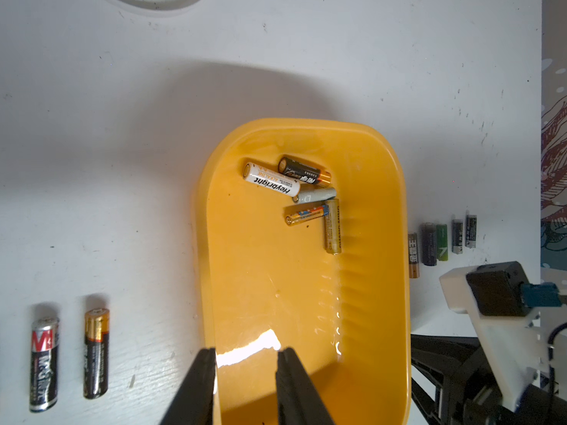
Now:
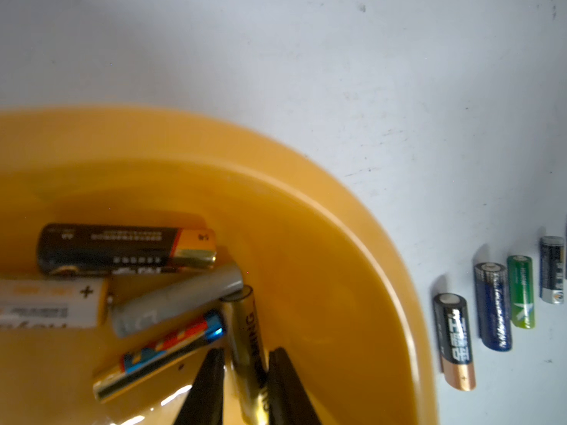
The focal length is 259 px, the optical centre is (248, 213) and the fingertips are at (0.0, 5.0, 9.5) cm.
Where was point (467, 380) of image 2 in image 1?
[414, 272]
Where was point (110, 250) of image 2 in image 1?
[304, 168]
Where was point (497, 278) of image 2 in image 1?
[430, 227]
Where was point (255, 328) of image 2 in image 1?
[339, 212]
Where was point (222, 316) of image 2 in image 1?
[328, 206]
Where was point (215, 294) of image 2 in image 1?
[327, 196]
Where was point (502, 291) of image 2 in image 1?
[432, 234]
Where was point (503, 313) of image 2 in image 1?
[432, 245]
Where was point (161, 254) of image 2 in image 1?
[316, 174]
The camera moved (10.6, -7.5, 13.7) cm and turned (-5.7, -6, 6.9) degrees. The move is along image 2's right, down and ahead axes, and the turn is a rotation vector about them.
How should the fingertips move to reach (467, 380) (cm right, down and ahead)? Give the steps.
Match in image 1: (414, 272)
Lens distortion: small
Without the rotation = (414, 272) rotated by (5.7, 6, -6.9) degrees = (457, 226)
Shift in y = 226 - 380 = -154 px
Pixels from centre = 226 - 213 = 13 px
Depth = (focal length * move down - pixels from centre * move ahead) / shift = (259 * (-7.5) - 13 * 13.7) / (-154) = (-1942.5 - 178.1) / (-154) = -2120.6 / (-154) = 13.8 cm
Right of the camera: about 11.7 cm
Down from the camera: about 8.4 cm
Offset = (right, down, depth) - fingertips = (11.7, 8.4, 13.8) - (0.0, 5.0, 9.5) = (11.7, 3.4, 4.3) cm
Between the fingers? no
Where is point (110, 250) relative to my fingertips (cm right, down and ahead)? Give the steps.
Match in image 1: (304, 168)
Lens distortion: small
Without the rotation = (304, 168) rotated by (5.7, 6, -6.9) degrees = (327, 131)
Shift in x = 327 - 110 = 217 px
Pixels from centre = 327 - 248 = 79 px
Depth = (focal length * move right - pixels from centre * move ahead) / shift = (259 * 10.6 - 79 * 13.7) / 217 = (2745.4 - 1082.3) / 217 = 1663.1 / 217 = 7.7 cm
Right of the camera = (x - centre x) * depth / focal length = (110 - 248) * 7.7 / 259 = -4.1 cm
Down from the camera = (y - centre y) * depth / focal length = (250 - 213) * 7.7 / 259 = 1.1 cm
Offset = (right, down, depth) - fingertips = (-4.1, 1.1, 7.7) - (0.0, 5.0, 9.5) = (-4.1, -3.9, -1.8) cm
Between the fingers? no
